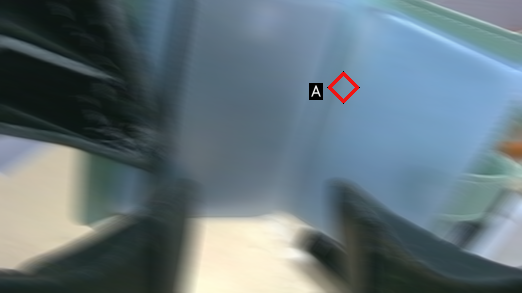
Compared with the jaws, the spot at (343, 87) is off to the right.
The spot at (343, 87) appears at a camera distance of 146 millimetres.
